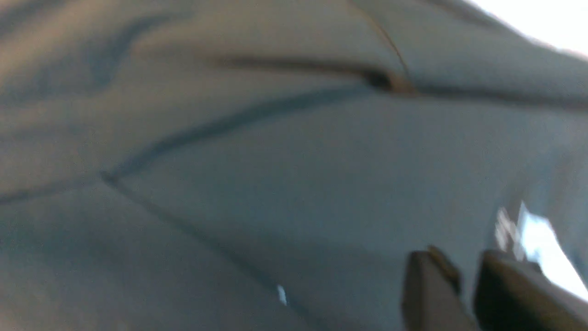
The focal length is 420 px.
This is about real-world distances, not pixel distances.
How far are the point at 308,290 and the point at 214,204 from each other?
0.280 ft

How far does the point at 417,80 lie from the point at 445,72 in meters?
0.018

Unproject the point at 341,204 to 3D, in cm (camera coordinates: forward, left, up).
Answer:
(27.8, -2.6, -2.1)

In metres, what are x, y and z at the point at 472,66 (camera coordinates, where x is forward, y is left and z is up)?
(0.269, -0.109, 0.068)

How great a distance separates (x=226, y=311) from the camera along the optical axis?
0.919 ft

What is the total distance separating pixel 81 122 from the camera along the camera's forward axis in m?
0.283

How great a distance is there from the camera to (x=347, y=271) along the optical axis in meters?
0.278

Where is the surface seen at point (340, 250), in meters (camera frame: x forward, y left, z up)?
(0.278, -0.025, -0.052)

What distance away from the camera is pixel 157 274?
0.281 meters

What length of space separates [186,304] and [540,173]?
0.246m

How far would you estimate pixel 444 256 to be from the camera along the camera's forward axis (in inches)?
10.78

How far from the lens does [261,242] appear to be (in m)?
0.280

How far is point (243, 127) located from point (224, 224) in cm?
6.7

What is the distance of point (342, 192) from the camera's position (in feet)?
0.913

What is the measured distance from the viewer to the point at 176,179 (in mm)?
282

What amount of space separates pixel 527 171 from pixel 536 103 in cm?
4.4

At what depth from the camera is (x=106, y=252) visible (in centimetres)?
28.1

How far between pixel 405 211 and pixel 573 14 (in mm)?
164
